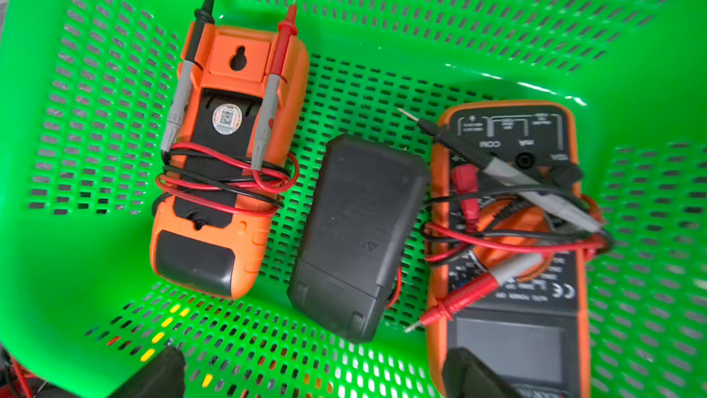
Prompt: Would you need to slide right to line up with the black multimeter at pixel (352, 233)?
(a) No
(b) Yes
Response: (b)

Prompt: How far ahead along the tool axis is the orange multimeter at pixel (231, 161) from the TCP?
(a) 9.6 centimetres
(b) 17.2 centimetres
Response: (a)

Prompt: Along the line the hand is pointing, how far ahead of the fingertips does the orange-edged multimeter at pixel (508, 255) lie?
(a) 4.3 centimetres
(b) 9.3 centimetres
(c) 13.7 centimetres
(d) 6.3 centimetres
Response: (d)

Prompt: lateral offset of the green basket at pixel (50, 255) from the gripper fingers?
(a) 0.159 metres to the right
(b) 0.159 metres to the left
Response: (b)

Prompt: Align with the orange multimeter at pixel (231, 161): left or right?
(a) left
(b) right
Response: (a)

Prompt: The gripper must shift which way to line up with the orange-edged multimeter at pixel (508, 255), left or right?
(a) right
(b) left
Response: (a)

